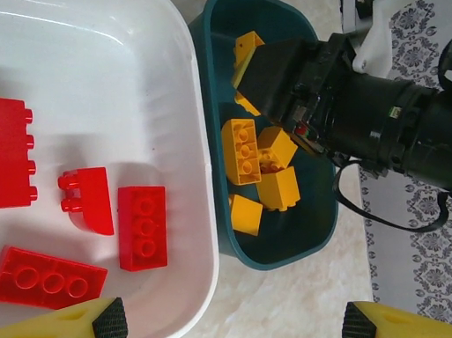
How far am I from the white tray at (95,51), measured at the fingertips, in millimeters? 246 mm.
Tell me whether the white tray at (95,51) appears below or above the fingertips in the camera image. Above.
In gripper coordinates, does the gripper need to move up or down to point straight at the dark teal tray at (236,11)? Up.
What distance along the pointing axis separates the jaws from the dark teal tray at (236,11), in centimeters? 29.1 cm.
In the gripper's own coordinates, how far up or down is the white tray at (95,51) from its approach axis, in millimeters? Up 52 mm.
